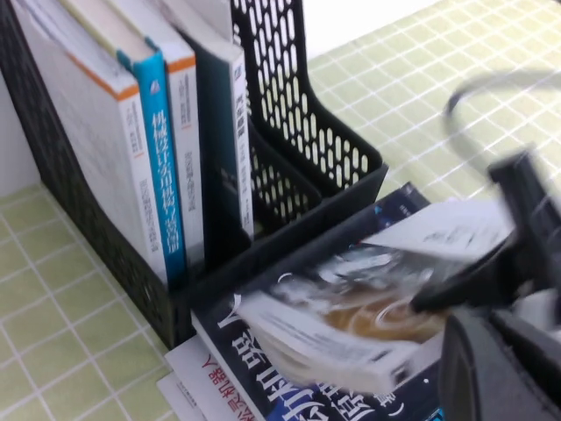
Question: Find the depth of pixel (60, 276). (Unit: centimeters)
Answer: 52.0 centimeters.

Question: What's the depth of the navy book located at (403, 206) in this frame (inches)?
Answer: 21.1 inches.

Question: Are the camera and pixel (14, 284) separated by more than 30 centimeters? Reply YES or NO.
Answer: YES.

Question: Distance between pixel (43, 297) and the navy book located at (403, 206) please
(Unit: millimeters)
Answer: 357 millimeters.

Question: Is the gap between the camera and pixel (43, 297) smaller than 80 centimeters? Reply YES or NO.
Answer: YES.

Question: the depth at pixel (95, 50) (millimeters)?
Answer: 291 millimeters.

